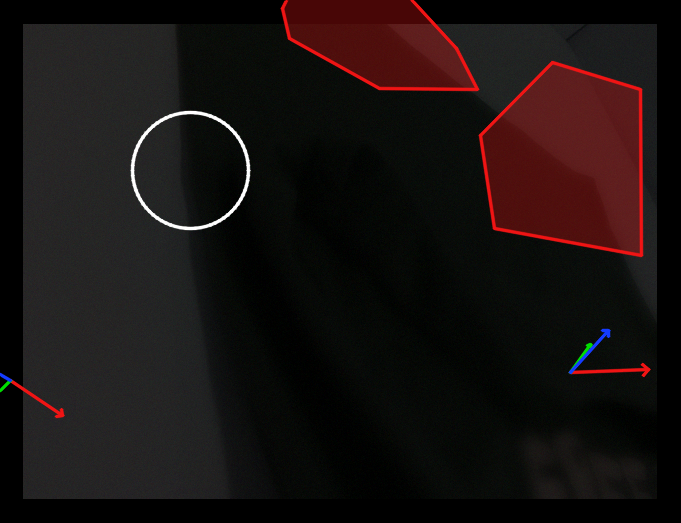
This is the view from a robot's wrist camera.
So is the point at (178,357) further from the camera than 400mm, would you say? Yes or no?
no
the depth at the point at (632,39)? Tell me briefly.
Approximately 975mm.
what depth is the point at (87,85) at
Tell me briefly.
Maybe 235mm.
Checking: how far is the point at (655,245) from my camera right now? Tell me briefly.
Looks like 757mm.
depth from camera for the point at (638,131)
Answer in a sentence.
Its depth is about 944mm.
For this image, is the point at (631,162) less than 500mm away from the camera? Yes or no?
no
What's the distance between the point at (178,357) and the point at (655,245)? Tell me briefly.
Around 712mm.
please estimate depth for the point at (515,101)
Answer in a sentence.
Its depth is about 635mm.
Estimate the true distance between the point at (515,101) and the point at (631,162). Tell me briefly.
About 378mm, straight-line.
